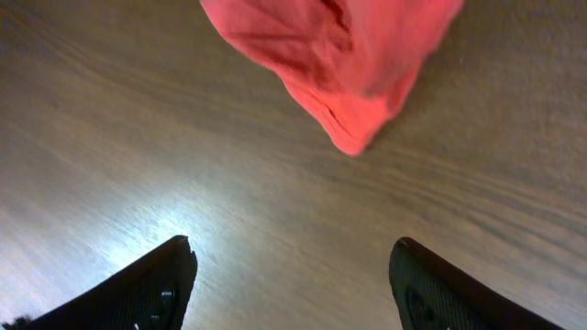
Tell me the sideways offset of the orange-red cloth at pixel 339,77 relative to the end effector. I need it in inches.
1.2 right
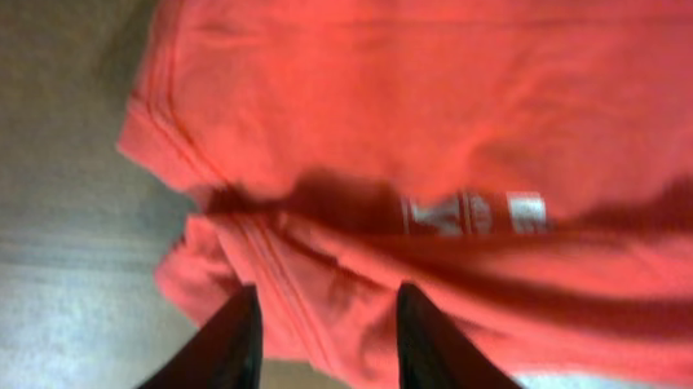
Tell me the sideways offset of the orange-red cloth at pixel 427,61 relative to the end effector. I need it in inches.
1.7 right
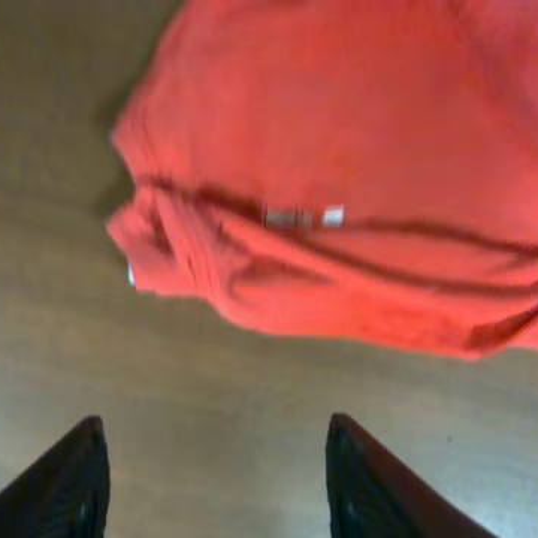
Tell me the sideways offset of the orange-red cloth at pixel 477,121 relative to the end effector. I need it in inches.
8.7 right
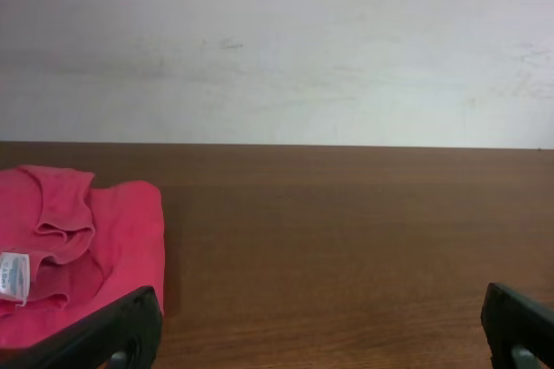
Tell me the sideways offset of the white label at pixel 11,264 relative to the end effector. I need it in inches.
9.5 left
